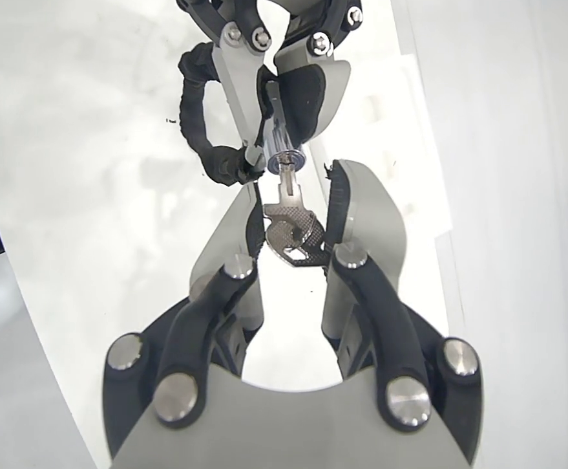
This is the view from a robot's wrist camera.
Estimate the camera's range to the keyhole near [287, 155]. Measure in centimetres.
I'd estimate 14.2 cm.
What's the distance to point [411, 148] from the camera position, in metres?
Point [411, 148] sits about 0.476 m away.
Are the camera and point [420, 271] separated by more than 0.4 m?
yes
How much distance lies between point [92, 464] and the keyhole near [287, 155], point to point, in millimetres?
roughly 1308 mm
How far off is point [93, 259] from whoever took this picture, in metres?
Roughly 0.387 m.
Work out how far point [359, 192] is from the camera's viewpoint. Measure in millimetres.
Roughly 103 mm.
